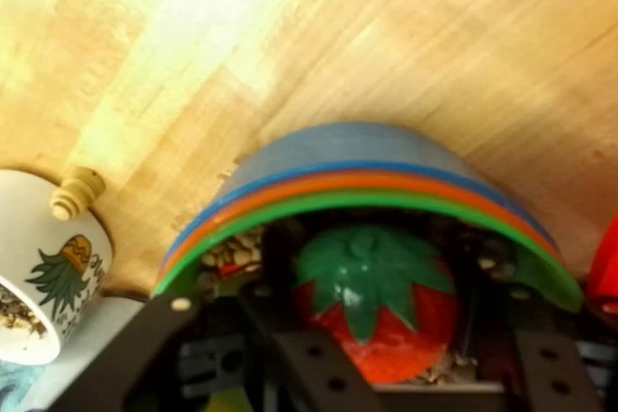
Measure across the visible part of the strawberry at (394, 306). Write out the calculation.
True size ~ 4.7 cm
Opposite edges: (321, 232), (443, 357)
Size in pixels = sqrt((443 - 321)**2 + (357 - 232)**2) = 175 px
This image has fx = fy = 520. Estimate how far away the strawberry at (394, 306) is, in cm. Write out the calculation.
Depth = focal length * true size / size in pixels = 520 * 4.7 / 175 = 14.0 cm
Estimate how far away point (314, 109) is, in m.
0.175
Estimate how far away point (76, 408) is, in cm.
8.5
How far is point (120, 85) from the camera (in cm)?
19.5
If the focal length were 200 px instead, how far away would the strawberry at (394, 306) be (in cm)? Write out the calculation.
Depth = focal length * true size / size in pixels = 200 * 4.7 / 175 = 5.4 cm
